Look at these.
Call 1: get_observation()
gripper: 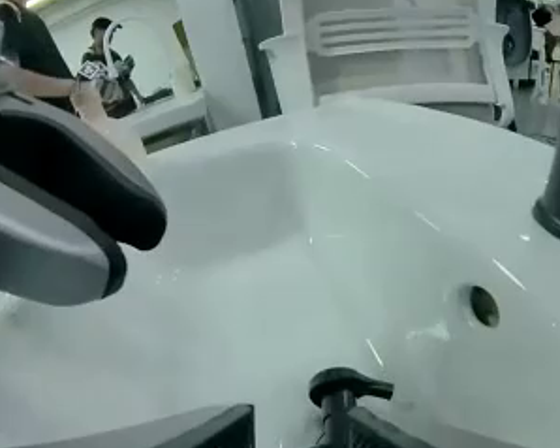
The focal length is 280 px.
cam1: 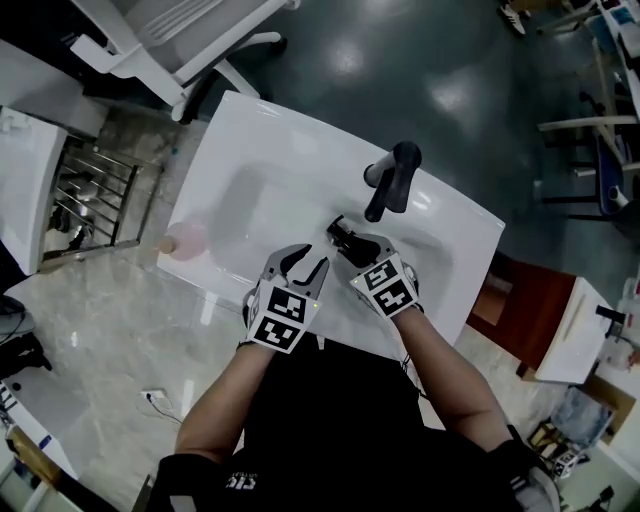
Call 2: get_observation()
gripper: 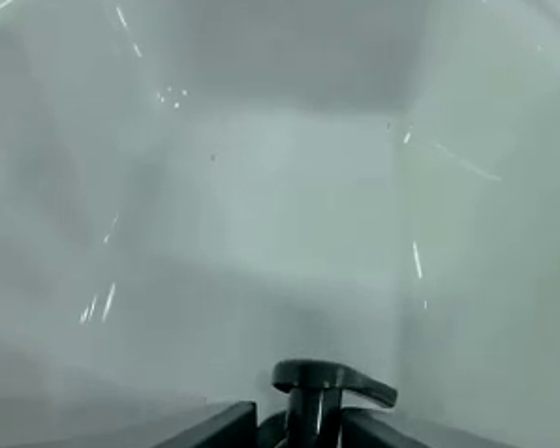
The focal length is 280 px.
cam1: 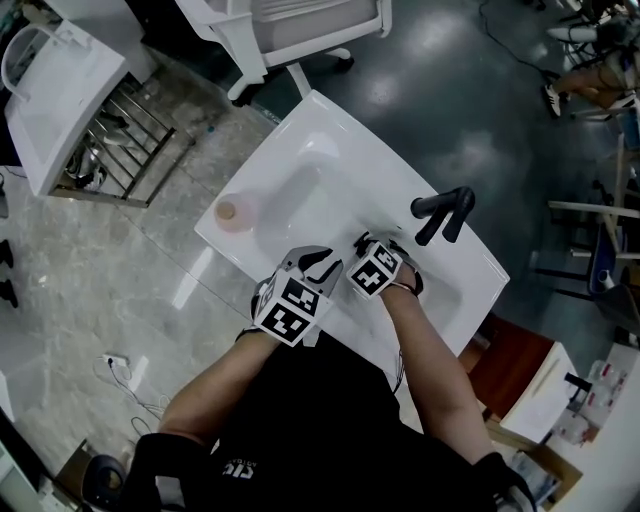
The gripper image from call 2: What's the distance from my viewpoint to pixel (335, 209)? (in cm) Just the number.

16.7

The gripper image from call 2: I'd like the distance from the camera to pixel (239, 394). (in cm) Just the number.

12.7

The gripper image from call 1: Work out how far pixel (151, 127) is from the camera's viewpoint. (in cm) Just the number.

84.1

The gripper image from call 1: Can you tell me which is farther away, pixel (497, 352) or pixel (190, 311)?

pixel (190, 311)

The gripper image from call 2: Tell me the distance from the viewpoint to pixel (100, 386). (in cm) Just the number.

13.1

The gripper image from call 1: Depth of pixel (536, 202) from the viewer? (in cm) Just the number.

10.8

